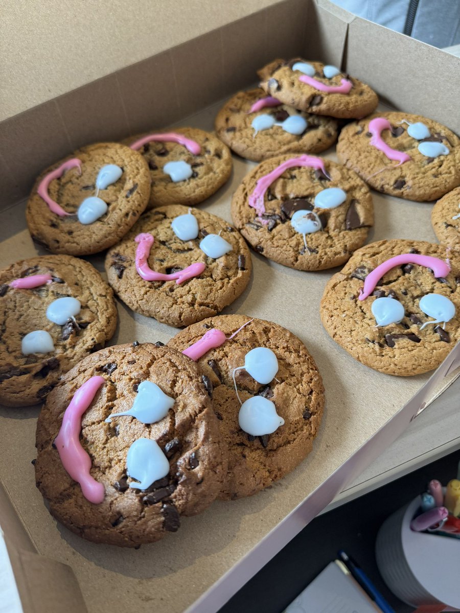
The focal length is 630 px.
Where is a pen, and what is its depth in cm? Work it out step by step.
Pixel: (429, 518)
Endpoints: (410, 528), (447, 510)
Size in the image = sqrt((447 - 410)^2 + (528 - 510)^2) = 41 px
Physical size: about 2.4 cm
Distance = focal length * physical size / size in the image = 630 * 2.4 / 41 = 36.9 cm
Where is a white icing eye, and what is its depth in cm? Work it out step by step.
Pixel: (148, 404)
Endpoints: (106, 421), (169, 396)
Size in the image = sqrt((169 - 106)^2 + (421 - 396)^2) = 68 px
Physical size: about 3.2 cm
Distance = focal length * physical size / size in the image = 630 * 3.2 / 68 = 29.6 cm
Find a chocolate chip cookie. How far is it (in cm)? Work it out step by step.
Pixel: (127, 445)
Endpoints: (97, 541), (162, 346)
Size in the image = sqrt((162 - 97)^2 + (541 - 346)^2) = 206 px
Physical size: about 9.4 cm
Distance = focal length * physical size / size in the image = 630 * 9.4 / 206 = 28.7 cm
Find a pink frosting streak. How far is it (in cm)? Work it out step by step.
Pixel: (73, 444)
Endpoints: (79, 387), (86, 499)
Size in the image = sqrt((86 - 79)^2 + (499 - 387)^2) = 112 px
Physical size: about 5.2 cm
Distance = focal length * physical size / size in the image = 630 * 5.2 / 112 = 29.2 cm
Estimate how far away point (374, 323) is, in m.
0.34
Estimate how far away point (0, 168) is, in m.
0.39
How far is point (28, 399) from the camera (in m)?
0.33
